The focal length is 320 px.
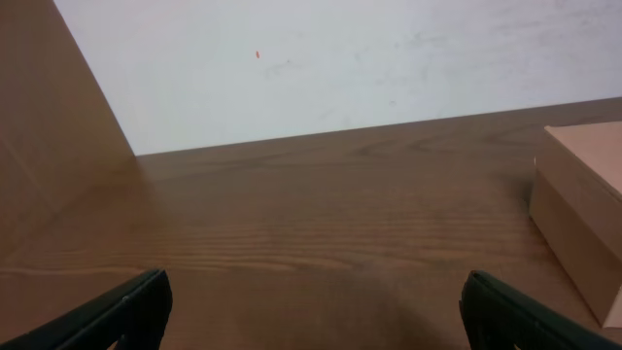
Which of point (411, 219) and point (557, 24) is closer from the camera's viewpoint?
point (411, 219)

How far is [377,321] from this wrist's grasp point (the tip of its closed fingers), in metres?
0.201

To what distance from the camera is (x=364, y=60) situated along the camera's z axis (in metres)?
0.559

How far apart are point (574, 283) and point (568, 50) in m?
0.435

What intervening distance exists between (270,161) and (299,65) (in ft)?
0.604

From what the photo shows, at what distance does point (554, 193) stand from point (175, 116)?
0.653m

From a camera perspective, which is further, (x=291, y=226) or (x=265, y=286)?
(x=291, y=226)

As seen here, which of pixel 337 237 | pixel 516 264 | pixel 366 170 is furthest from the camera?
pixel 366 170

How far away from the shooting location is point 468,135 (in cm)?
51.2

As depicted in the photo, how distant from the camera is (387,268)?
1.024 ft

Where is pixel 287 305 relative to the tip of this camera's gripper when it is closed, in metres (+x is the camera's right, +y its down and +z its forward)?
(-0.024, 0.090, 0.202)

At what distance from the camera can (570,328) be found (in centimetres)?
6.2

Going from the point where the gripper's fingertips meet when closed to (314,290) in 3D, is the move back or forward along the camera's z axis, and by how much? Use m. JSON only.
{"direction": "forward", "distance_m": 0.212}

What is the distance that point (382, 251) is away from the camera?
33.4 centimetres

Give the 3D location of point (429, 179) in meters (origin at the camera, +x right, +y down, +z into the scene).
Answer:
(0.158, 0.006, 0.430)

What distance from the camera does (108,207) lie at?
540mm

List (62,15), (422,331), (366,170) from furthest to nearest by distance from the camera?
(62,15)
(366,170)
(422,331)

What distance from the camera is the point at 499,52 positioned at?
524mm

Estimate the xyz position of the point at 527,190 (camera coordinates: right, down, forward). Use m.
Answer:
(0.254, 0.018, 0.371)

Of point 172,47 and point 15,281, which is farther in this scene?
point 172,47

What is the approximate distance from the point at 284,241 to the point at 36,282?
0.326 m

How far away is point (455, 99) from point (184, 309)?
54.2cm

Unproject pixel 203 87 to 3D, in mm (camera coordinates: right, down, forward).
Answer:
(-217, -175, 623)

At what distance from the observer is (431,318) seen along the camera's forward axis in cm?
26.0

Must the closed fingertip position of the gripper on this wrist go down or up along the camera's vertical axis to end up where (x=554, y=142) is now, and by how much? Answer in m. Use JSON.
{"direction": "up", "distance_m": 0.062}

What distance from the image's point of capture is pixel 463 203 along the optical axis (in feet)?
1.223

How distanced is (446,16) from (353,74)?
0.175m
